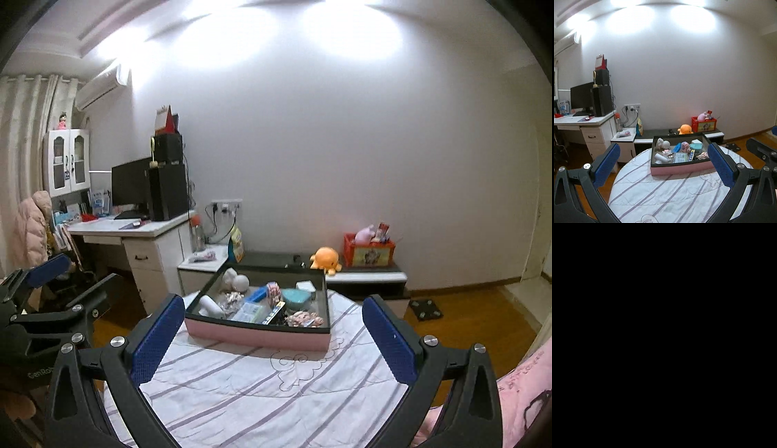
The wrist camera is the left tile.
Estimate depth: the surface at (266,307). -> Close to 485 mm.
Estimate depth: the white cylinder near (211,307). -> Close to 412 mm.
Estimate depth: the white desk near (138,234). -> Close to 1098 mm.
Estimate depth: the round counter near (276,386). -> Close to 279 mm.
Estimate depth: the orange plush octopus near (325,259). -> Close to 1239 mm.
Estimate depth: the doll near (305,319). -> Close to 383 mm.
